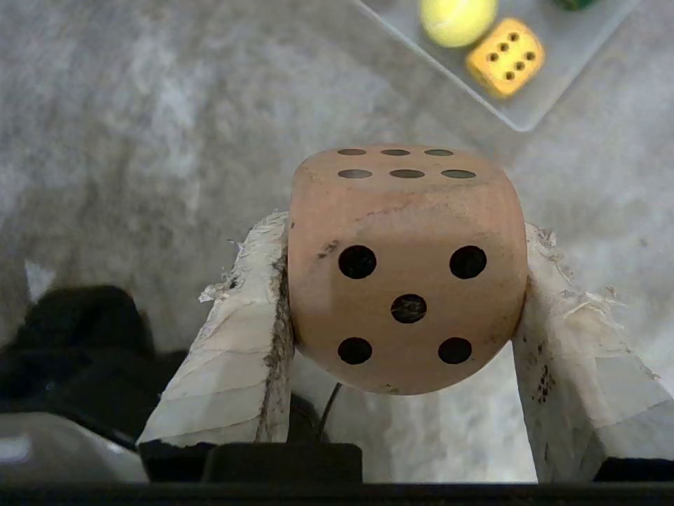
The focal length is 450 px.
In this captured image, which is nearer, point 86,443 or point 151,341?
point 86,443

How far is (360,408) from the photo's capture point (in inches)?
22.81

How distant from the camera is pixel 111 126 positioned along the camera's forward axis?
496 millimetres

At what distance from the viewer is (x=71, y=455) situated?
12.28 inches

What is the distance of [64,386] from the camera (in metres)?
0.325

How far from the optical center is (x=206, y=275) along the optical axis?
0.541 metres

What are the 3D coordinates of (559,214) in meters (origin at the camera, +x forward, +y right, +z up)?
(0.477, 0.242, 0.042)

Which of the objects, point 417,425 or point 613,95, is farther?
point 417,425

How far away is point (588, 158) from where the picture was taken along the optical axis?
456mm

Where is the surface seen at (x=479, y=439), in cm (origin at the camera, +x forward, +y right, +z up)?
(58.0, 18.7, -24.5)

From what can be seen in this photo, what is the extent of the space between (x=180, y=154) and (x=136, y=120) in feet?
0.184

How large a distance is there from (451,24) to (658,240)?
0.331 m

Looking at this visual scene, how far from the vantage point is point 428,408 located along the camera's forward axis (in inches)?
22.36

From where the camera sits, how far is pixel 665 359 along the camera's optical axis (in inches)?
20.67

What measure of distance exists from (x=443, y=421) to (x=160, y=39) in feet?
1.790

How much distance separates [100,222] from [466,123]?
1.394 feet

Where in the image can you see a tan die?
[406, 267]

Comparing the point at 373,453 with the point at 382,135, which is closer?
the point at 382,135
